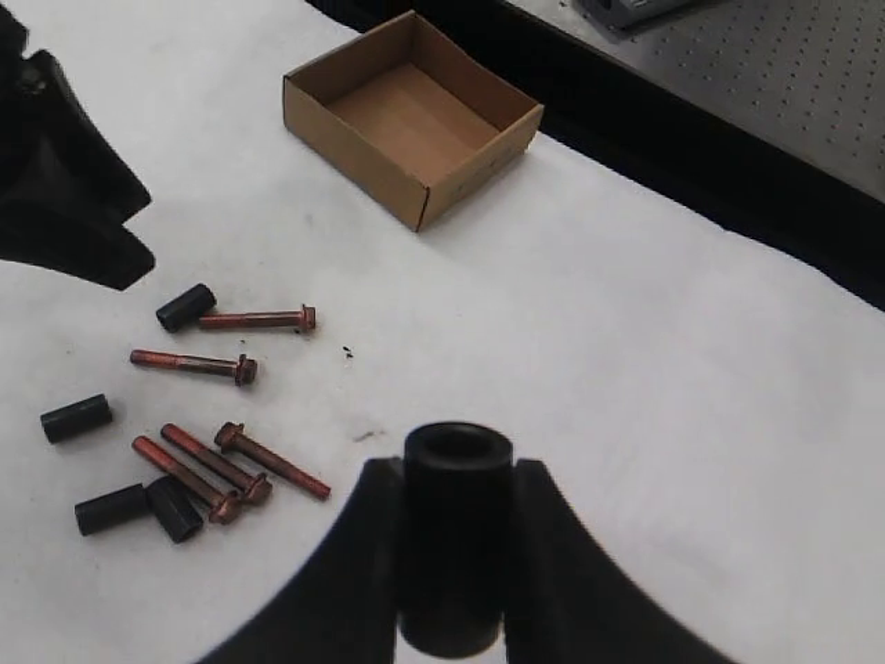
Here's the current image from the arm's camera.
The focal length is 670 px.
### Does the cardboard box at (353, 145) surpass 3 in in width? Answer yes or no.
Yes.

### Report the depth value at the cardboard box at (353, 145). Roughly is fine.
20 in from the camera.

